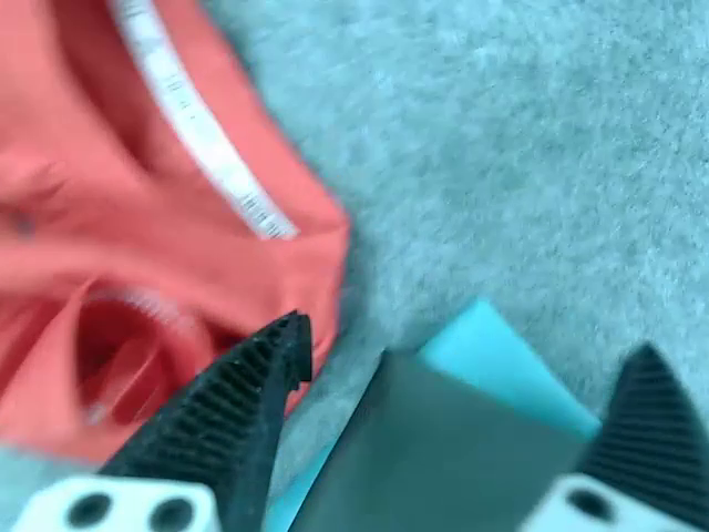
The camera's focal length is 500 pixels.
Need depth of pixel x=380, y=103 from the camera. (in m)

0.188 m

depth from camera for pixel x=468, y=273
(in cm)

20.5 cm

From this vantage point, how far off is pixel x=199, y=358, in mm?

197 mm

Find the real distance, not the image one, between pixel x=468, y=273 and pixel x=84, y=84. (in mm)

158 mm

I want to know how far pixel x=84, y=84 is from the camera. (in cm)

17.4 cm

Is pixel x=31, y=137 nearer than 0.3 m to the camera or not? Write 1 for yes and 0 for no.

1

